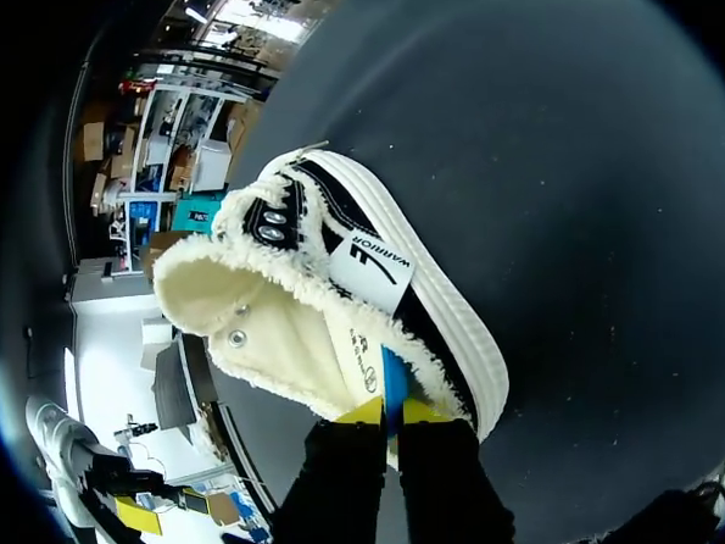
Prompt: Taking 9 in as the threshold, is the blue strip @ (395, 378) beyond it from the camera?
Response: nope

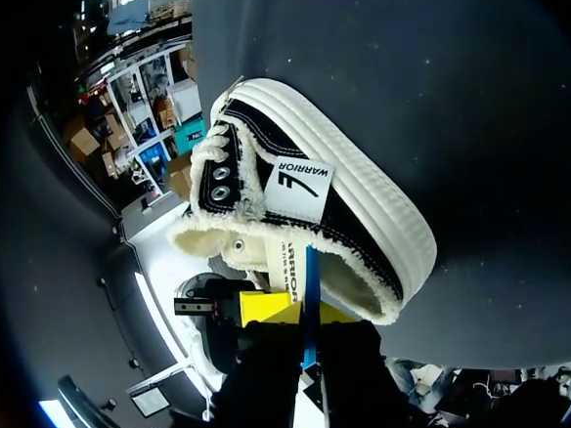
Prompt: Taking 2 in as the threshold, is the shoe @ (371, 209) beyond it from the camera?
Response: yep

